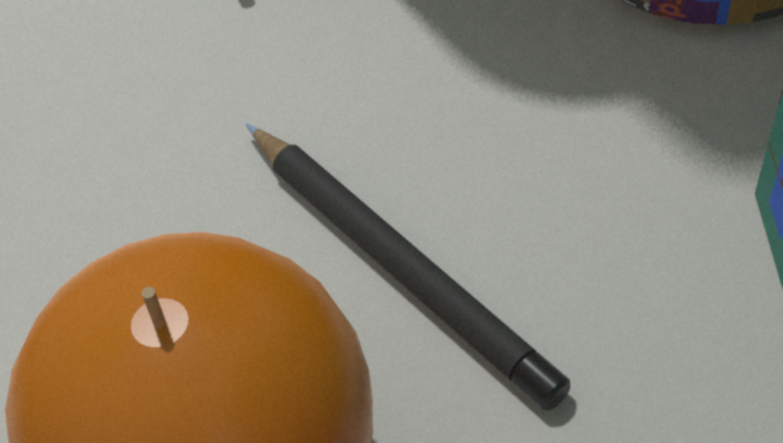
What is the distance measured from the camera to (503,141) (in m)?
0.356

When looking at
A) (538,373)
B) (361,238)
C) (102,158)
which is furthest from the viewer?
(102,158)

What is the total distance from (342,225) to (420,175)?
0.030 metres

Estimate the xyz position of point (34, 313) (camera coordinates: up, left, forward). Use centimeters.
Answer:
(-2.4, 9.2, 33.1)

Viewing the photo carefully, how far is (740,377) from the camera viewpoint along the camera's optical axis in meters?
0.307

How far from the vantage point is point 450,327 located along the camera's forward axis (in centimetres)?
31.7

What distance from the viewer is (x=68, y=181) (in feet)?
1.171

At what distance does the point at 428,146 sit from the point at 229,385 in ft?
0.444

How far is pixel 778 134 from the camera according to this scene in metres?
0.313

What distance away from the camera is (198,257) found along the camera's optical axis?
0.840ft

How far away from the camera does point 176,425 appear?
23.5 cm

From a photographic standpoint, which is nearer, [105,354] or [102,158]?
[105,354]

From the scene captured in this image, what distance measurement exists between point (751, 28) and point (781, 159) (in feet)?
0.253

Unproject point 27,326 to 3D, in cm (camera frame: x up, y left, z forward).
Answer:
(-2.7, 9.3, 32.9)

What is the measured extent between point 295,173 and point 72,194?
0.063m

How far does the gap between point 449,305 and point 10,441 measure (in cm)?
11.0

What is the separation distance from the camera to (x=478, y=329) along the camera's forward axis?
31.0 cm

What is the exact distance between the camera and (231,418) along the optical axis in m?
0.236

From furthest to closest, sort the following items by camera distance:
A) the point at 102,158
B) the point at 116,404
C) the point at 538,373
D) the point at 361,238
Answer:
the point at 102,158
the point at 361,238
the point at 538,373
the point at 116,404

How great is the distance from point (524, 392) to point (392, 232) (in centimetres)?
5.4

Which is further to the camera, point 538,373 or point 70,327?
point 538,373

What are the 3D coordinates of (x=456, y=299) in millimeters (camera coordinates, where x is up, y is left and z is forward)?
(-19, -16, 314)
